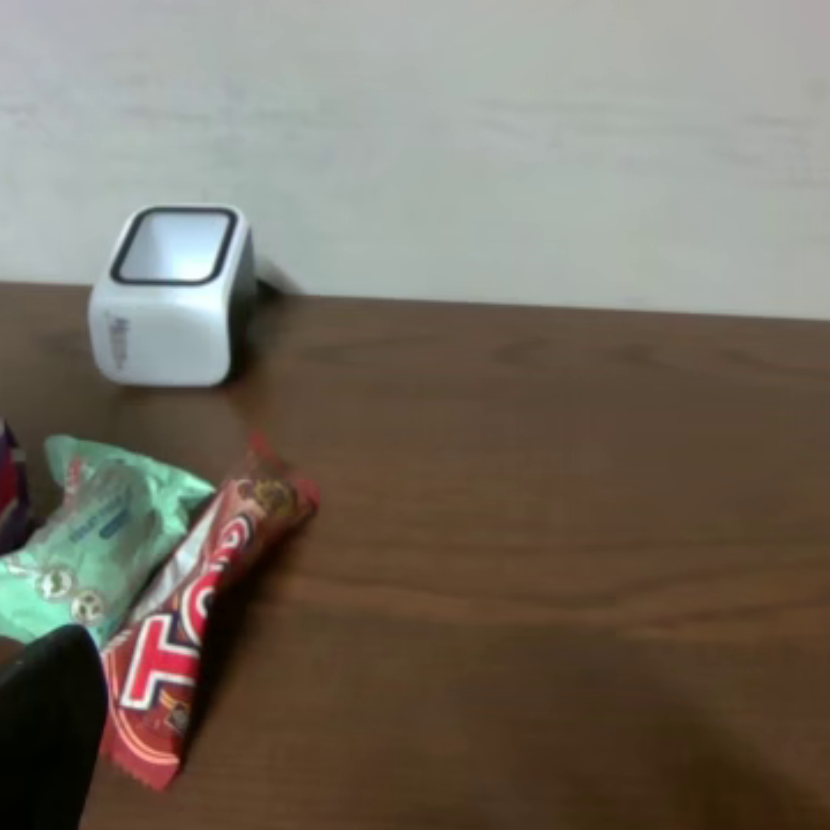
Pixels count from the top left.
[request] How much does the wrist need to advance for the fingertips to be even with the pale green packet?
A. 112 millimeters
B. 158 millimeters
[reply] B. 158 millimeters
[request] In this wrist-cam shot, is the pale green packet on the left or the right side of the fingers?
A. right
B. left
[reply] B. left
